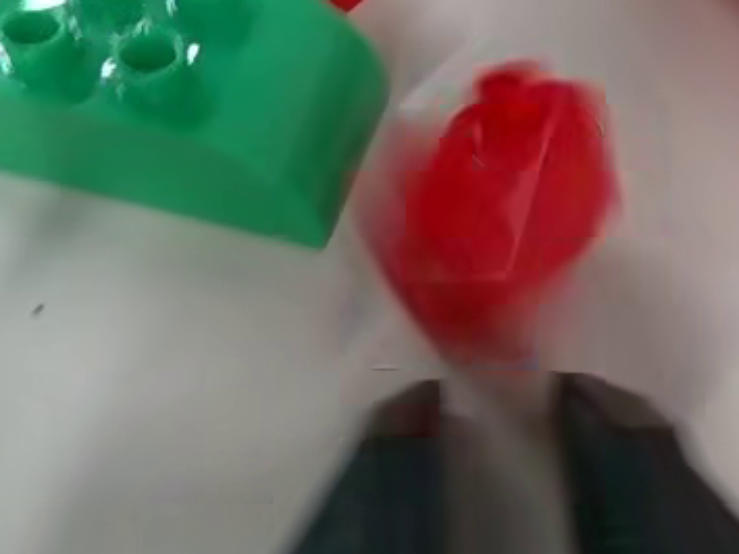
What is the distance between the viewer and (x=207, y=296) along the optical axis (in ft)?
0.395

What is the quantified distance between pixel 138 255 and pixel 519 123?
5.8cm

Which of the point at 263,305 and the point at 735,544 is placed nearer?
the point at 735,544

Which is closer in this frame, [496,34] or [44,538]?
[44,538]

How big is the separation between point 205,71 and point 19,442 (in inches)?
2.14

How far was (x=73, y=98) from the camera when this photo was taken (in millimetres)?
112

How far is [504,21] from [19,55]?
3.08 inches

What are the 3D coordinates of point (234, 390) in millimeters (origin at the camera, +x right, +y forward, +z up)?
(-18, 112, -15)

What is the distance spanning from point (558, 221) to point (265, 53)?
4.5 cm

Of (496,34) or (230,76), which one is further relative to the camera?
(496,34)

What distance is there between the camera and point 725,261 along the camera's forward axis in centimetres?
11.8

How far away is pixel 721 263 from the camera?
0.386 ft

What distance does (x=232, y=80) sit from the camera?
11.3 cm

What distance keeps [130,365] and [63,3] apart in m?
0.049

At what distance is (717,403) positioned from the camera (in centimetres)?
10.6

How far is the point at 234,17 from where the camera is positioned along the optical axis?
117 mm

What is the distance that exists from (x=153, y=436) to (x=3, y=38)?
0.177 ft

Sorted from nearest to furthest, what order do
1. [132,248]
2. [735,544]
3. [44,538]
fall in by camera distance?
[735,544]
[44,538]
[132,248]

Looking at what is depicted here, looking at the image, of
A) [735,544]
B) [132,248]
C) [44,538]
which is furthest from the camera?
[132,248]

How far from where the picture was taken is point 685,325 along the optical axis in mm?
111

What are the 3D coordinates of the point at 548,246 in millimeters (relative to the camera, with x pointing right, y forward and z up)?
(24, 109, 4)

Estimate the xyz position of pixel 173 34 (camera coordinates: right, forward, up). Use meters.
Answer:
(-0.025, 0.112, 0.031)

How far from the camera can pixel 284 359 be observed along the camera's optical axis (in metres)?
0.114
